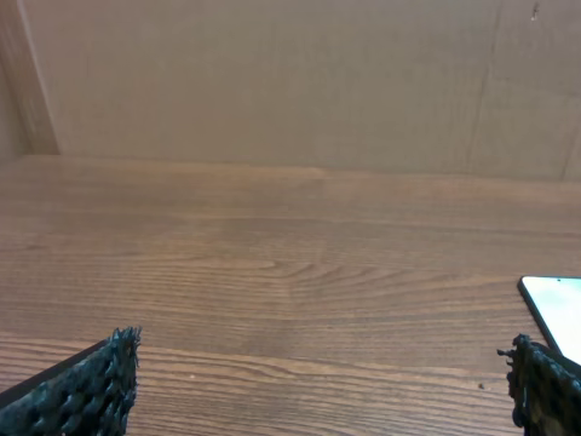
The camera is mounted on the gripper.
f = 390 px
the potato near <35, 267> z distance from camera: Potato not found.
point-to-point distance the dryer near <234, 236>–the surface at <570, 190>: Not in this picture.
